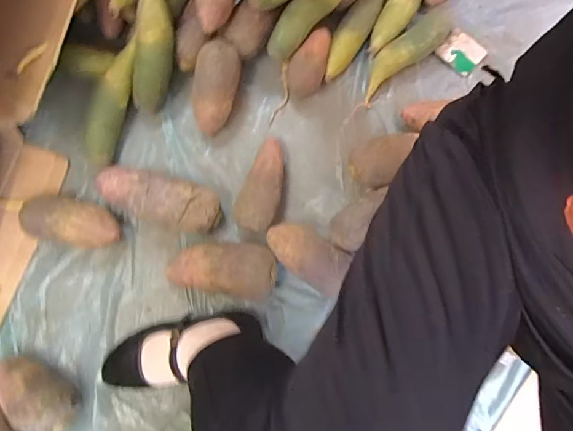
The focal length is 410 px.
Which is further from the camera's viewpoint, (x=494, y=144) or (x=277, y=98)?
(x=277, y=98)

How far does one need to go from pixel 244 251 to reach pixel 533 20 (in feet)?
2.221

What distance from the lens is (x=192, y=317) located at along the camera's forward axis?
0.620m

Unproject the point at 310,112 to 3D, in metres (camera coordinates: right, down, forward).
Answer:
(0.042, -0.182, 0.717)

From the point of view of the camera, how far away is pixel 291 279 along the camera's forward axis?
0.661m

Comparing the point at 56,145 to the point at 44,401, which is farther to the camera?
the point at 56,145

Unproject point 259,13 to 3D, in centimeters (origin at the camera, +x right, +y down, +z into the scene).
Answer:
(-4.4, -32.5, 65.4)

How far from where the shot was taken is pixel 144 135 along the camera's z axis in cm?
71.2

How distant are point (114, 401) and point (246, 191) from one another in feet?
1.257

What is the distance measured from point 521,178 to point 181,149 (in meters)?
0.547

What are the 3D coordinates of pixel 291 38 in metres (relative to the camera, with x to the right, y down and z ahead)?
(0.007, -0.286, 0.657)

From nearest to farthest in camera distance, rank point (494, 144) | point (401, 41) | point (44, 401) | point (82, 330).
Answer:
1. point (494, 144)
2. point (44, 401)
3. point (82, 330)
4. point (401, 41)

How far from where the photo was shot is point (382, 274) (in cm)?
30.4

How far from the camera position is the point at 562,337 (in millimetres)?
287

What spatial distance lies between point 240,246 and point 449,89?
18.34 inches

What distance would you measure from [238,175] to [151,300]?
24.8 cm

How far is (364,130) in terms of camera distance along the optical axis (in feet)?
2.341

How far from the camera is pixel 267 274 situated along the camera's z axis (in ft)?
1.919

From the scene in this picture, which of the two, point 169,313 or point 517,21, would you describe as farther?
point 517,21

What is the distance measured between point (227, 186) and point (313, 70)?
240 millimetres

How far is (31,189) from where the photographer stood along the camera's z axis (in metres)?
0.690

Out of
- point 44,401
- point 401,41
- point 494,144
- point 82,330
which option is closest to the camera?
point 494,144

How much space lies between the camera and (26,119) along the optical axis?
59.4 cm
